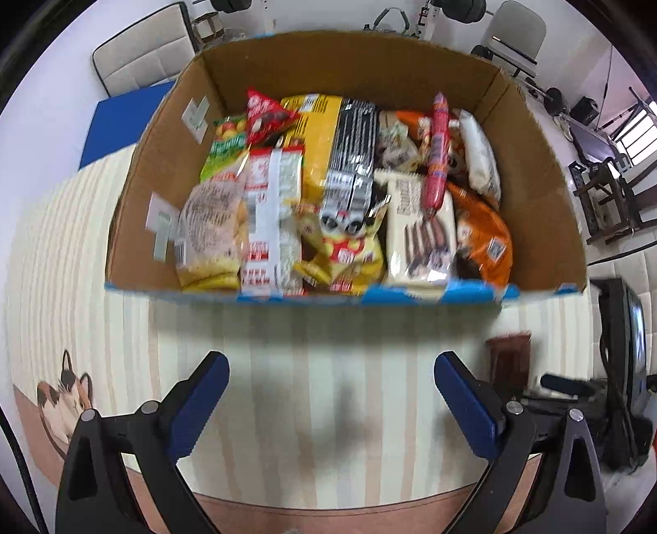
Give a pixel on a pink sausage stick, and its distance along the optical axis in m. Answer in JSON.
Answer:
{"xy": [437, 155], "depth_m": 0.192}

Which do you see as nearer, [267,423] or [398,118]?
[267,423]

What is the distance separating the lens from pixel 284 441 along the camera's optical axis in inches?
7.29

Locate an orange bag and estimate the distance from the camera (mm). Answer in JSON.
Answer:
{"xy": [481, 233], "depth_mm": 184}

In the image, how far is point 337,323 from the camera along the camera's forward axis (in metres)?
0.211

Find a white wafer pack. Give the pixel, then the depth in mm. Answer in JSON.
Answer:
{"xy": [419, 230], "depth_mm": 189}

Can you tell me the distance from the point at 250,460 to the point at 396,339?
0.180 metres

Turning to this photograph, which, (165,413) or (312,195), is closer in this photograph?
(165,413)

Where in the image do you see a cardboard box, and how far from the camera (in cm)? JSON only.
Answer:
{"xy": [536, 230], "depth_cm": 16.5}

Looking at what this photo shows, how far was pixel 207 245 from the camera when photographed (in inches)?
6.65

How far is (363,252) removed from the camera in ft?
0.586

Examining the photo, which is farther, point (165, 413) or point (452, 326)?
point (452, 326)

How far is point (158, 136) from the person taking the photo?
151 millimetres

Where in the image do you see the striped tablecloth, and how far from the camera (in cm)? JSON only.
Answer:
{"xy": [286, 371], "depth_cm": 20.2}

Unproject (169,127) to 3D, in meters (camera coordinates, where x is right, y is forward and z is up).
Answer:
(-0.133, 0.159, 0.119)

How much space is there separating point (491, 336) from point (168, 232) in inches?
12.22

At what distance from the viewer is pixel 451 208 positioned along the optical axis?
196mm

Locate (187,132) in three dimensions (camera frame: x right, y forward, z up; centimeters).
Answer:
(-12.9, 18.4, 12.6)

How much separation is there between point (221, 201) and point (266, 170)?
0.145 ft

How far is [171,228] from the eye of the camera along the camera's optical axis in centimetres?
18.4

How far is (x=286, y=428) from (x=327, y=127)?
272mm

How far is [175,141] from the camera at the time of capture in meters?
0.171
